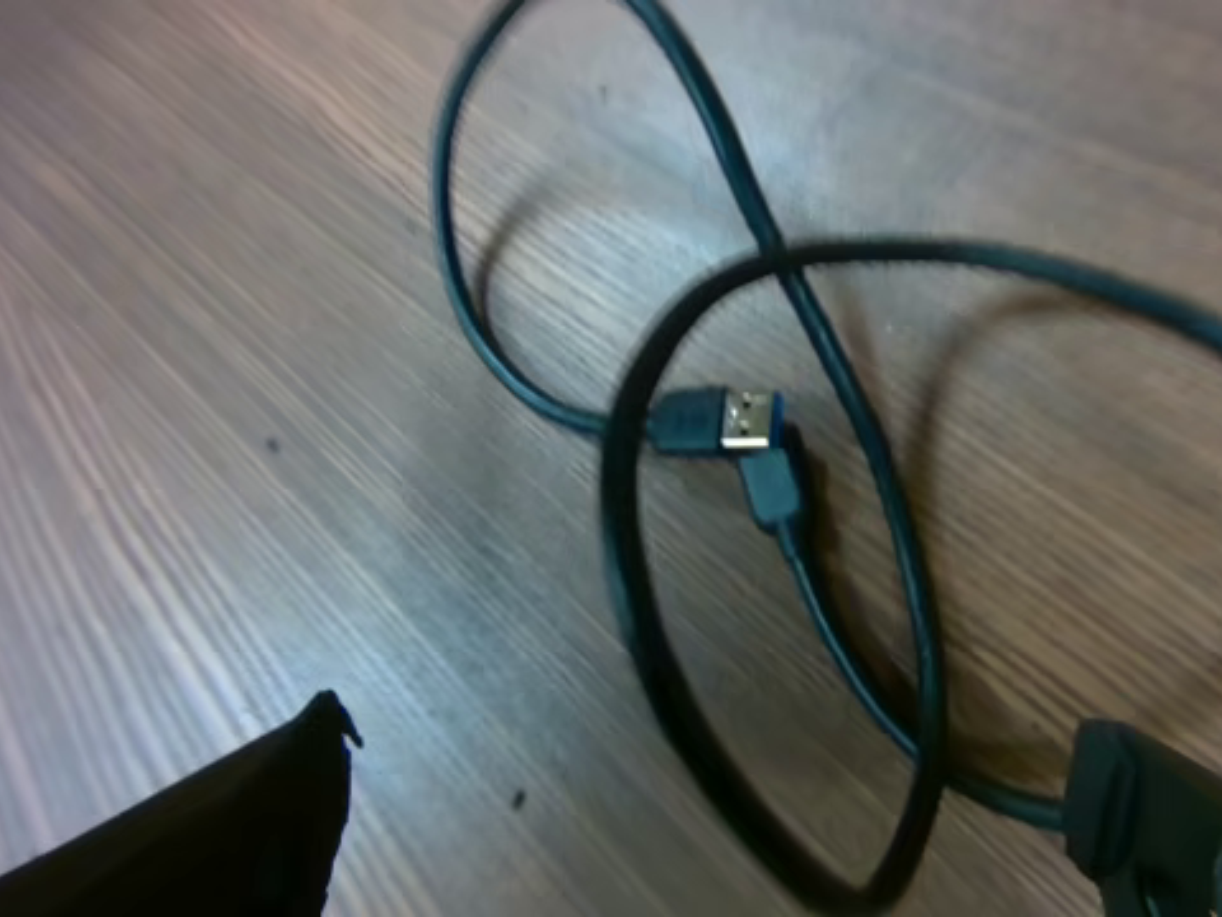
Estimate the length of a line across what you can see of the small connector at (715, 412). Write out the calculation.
Actual size ≈ 1.5 cm
Opposite edges: (715, 388), (715, 454)
Size in pixels = 454 - 388 = 66 px
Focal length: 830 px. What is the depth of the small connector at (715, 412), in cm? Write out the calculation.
Depth = focal length · actual size / size in pixels = 830 · 1.5 / 66 = 18.9 cm
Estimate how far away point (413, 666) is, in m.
0.21
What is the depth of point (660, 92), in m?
0.23
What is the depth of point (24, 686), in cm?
25.9
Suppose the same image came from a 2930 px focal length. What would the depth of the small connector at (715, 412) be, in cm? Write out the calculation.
Depth = focal length · actual size / size in pixels = 2930 · 1.5 / 66 = 66.6 cm
